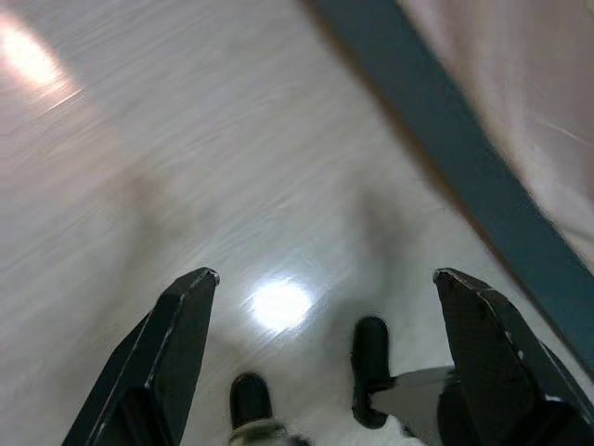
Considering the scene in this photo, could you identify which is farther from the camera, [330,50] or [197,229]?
[330,50]

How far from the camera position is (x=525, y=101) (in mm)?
449

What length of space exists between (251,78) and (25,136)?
421 mm

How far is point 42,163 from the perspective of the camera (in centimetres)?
64.0

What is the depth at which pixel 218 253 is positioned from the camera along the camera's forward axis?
667 mm

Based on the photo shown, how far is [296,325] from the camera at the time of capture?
680mm

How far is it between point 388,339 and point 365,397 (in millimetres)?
111

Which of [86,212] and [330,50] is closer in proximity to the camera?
[86,212]

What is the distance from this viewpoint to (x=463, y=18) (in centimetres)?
43.7

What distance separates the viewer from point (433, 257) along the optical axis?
785 mm

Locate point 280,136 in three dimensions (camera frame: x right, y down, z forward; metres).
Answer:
(-0.039, -0.170, 0.753)

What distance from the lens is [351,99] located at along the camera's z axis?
2.708 ft

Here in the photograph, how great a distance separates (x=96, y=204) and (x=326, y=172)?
0.418 m

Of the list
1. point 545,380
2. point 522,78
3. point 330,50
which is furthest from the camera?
point 330,50

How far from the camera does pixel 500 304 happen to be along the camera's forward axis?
0.271 ft

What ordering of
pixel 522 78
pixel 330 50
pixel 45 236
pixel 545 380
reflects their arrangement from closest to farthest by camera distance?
pixel 545 380, pixel 522 78, pixel 45 236, pixel 330 50

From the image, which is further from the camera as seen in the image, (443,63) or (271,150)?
(271,150)

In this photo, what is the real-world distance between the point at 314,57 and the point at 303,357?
630 millimetres

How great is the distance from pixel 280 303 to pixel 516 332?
619mm

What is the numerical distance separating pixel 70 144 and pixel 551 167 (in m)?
0.742

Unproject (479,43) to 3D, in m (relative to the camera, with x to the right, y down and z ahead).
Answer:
(0.209, -0.209, 0.443)

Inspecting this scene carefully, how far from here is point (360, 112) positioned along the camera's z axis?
82.2 cm

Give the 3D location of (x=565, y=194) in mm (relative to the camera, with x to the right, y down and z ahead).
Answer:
(345, -36, 493)
